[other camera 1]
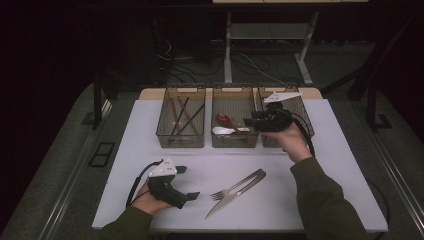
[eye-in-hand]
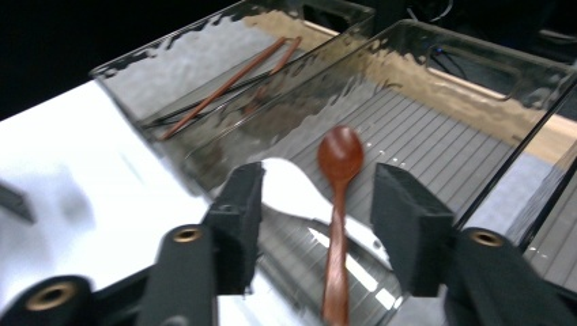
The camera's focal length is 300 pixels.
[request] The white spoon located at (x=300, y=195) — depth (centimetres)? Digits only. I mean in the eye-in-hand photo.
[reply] 24
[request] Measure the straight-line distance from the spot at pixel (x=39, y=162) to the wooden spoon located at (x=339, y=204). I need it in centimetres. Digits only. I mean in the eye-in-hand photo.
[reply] 34
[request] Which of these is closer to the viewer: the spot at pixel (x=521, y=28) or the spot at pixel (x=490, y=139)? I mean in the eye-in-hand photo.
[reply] spot at pixel (x=490, y=139)
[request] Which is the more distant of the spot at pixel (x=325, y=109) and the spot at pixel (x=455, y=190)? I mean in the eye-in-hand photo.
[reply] spot at pixel (x=325, y=109)
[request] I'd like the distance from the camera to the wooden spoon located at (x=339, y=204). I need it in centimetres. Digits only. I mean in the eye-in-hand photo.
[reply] 23
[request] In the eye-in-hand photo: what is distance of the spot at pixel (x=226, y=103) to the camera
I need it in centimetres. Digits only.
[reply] 23
